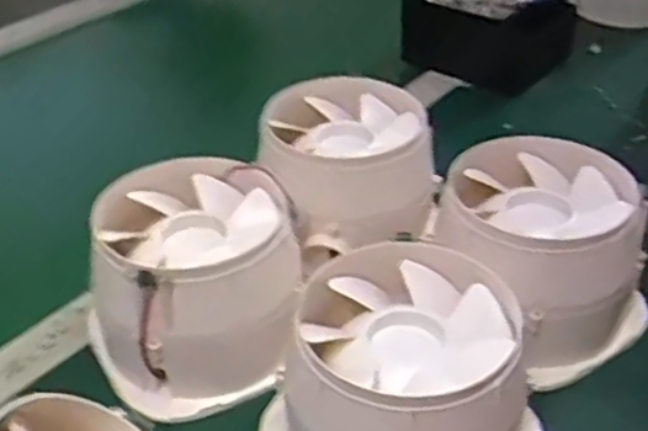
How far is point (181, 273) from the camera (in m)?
0.47
